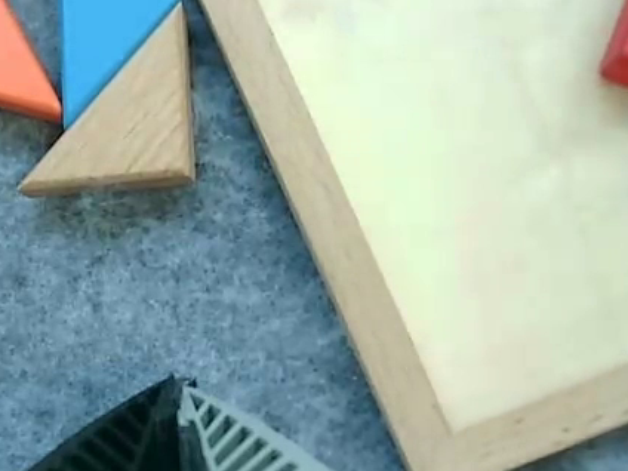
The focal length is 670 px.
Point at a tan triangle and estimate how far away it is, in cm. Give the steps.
Pixel: (131, 141)
Endpoints: (98, 96), (193, 179)
Apparent size = sqrt((193 - 98)^2 + (179 - 96)^2) = 126 px
Real size: about 2.4 cm
Depth = focal length * real size / apparent size = 670 * 2.4 / 126 = 12.8 cm
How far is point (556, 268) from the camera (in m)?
0.124
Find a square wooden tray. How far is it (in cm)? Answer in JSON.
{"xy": [489, 199], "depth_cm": 12.6}
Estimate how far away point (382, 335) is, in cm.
12.1
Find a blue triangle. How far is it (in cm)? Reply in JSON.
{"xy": [114, 0], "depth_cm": 13.0}
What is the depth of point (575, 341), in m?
0.123
